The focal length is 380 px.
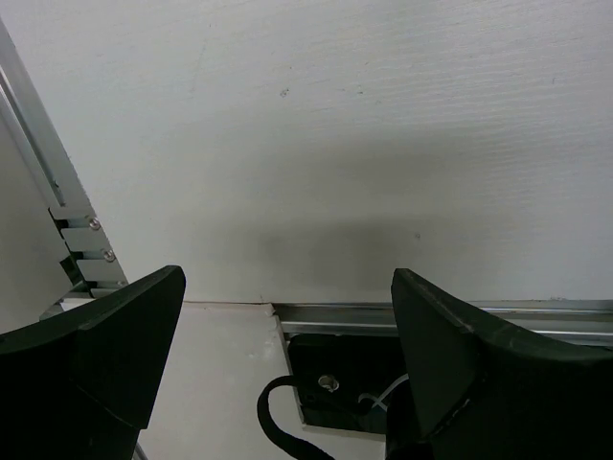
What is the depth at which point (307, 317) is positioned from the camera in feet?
0.826

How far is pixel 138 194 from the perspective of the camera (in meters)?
0.237

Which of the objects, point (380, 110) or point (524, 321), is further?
point (524, 321)

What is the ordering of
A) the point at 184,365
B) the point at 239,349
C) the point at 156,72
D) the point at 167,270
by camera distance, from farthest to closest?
the point at 184,365 > the point at 239,349 > the point at 156,72 > the point at 167,270

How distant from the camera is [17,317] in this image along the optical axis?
0.303 metres

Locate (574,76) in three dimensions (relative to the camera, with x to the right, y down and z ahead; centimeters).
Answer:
(11.5, -6.6, 15.5)

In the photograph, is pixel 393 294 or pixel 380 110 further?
pixel 380 110

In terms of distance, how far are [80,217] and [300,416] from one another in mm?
231

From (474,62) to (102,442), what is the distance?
189mm

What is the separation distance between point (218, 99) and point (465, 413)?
0.176m

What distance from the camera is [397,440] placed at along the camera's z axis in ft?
0.660

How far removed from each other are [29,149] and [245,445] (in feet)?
0.977

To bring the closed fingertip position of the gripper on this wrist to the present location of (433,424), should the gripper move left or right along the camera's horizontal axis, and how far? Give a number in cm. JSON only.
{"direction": "right", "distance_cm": 4.2}

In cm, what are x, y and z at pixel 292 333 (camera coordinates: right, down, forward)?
(-0.5, 6.9, 26.1)

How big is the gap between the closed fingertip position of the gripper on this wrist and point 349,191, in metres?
0.073

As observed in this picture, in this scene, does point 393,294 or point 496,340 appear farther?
point 393,294

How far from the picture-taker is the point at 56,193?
283 millimetres

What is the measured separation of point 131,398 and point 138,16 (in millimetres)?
178

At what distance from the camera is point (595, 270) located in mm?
191

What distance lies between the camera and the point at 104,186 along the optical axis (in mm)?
242

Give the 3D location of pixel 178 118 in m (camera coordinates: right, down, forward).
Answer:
(-0.067, -0.064, 0.206)

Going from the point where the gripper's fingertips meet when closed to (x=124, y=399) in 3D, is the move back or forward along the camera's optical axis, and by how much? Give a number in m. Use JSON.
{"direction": "back", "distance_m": 0.047}

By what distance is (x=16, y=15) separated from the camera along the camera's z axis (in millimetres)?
204

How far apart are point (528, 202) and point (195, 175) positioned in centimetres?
17.8

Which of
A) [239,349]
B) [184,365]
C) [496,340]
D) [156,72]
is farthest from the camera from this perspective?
[184,365]

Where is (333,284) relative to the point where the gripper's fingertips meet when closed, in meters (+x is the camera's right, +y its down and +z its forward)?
(0.026, 0.014, 0.083)

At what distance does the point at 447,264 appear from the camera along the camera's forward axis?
0.208 metres
